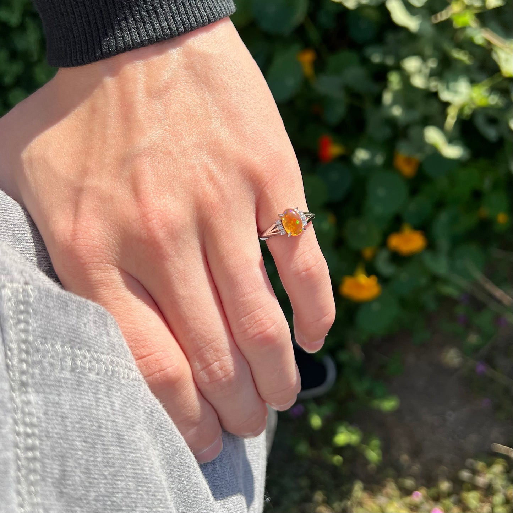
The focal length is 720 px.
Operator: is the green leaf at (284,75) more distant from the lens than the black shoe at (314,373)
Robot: No.
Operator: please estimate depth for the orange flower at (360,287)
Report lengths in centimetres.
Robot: 84.5
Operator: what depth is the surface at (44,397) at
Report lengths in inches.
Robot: 18.3
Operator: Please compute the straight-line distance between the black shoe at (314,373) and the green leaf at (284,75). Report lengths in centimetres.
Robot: 38.5
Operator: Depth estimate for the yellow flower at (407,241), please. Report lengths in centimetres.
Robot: 84.2
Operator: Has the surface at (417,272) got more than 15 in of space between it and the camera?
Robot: Yes.
